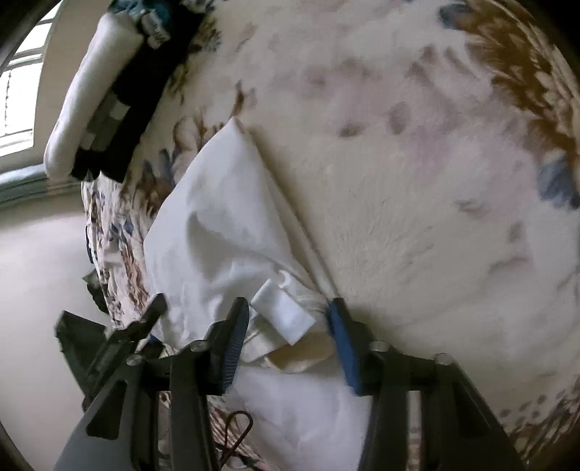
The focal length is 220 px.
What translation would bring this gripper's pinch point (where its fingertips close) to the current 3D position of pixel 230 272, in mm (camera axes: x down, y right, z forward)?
(-17, -41, 26)

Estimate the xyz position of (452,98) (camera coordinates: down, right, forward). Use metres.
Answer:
(-0.079, 0.089, 0.077)

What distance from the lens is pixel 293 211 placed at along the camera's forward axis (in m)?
0.145

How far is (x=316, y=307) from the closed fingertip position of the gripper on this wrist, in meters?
0.016

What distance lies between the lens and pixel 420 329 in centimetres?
11.0

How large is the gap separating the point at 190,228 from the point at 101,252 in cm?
61.9

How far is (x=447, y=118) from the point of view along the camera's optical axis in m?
0.082

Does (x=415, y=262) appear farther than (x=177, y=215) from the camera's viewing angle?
No

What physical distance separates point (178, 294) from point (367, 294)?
16.6 cm

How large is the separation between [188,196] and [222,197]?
0.119ft

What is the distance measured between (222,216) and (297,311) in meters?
0.082

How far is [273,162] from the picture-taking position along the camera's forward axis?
14.9 centimetres

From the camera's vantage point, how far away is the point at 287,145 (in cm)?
14.0

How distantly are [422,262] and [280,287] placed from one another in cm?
8.3

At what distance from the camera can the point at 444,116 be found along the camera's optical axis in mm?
83

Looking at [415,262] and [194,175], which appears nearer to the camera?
[415,262]

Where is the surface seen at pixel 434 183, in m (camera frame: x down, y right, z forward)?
(-0.031, 0.076, 0.095)

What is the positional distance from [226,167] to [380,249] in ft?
0.376

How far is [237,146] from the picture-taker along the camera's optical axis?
0.467ft

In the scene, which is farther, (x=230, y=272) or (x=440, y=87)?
(x=230, y=272)

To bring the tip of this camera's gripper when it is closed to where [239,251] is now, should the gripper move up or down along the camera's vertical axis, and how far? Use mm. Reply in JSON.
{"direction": "up", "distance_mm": 31}

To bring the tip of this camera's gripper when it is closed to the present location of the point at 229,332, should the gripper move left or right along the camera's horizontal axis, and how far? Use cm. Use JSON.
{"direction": "left", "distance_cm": 2.6}

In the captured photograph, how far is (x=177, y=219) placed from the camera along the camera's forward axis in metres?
0.173

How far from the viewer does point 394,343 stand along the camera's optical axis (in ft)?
0.394

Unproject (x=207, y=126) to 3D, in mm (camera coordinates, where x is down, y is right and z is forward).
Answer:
(-114, -77, 187)
